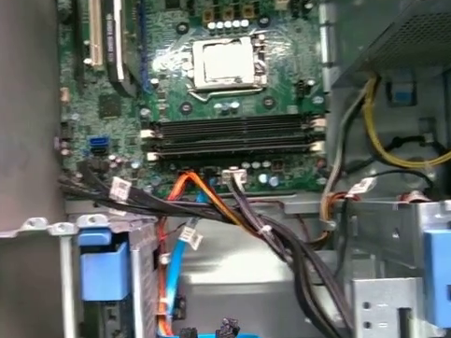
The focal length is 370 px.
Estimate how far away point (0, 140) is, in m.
0.26
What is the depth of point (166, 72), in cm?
34.3
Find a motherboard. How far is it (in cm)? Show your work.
Location: (191, 68)
Edges: (61, 83), (321, 83)
Size in the image = 321 - 61 = 260 px
Physical size ≈ 24.3 cm
Depth = focal length * physical size / size in the image = 370 * 24.3 / 260 = 34.6 cm
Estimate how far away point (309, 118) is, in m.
0.32
